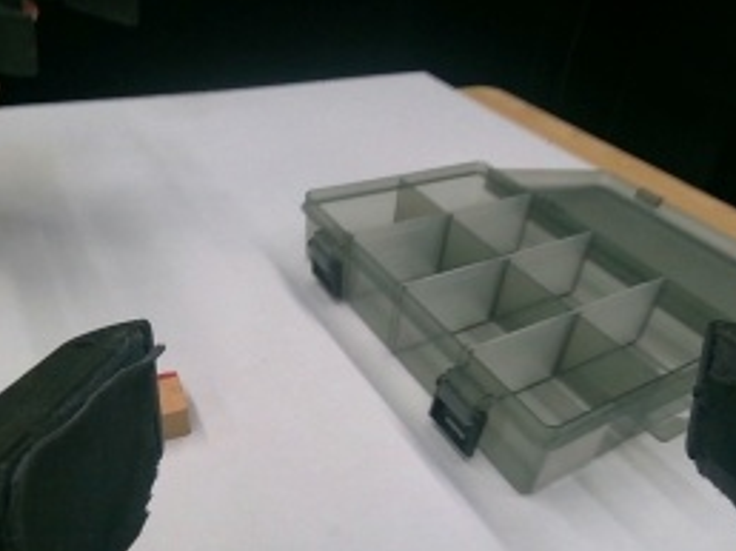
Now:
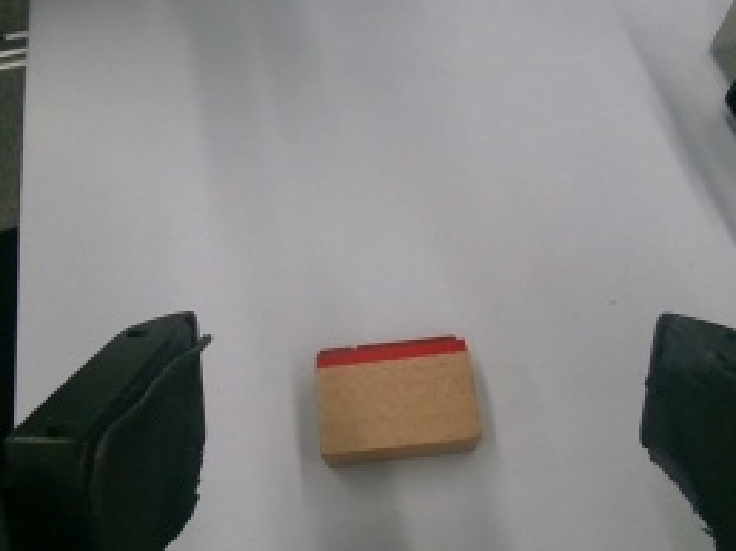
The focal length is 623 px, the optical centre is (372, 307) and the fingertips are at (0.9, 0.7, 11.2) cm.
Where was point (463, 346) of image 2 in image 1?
[177, 371]
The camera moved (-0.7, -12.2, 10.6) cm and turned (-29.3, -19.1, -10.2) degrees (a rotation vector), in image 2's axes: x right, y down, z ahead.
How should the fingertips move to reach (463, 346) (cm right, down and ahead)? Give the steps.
Match in image 1: (177, 371)
Lens distortion: small
Without the rotation = (177, 371) rotated by (29.3, 19.1, 10.2) degrees = (408, 21)
Parallax in y = 21 - 346 = -325 px
Pixels from centre = 21 - 307 = -286 px
Depth = (focal length * move down - pixels from centre * move ahead) / parallax = (623 * (-12.2) - (-286) * 10.6) / (-325) = (-7600.6 - (-3031.6)) / (-325) = -4569 / (-325) = 14.1 cm
Right of the camera = (x - centre x) * depth / focal length = (463 - 372) * 14.1 / 623 = 2.1 cm
Down from the camera = (y - centre y) * depth / focal length = (346 - 307) * 14.1 / 623 = 0.9 cm
From the fingertips = (right, down, depth) - fingertips = (2.1, 0.9, 14.1) - (0.9, 0.7, 11.2) = (1.2, 0.2, 2.9) cm
Between the fingers? no
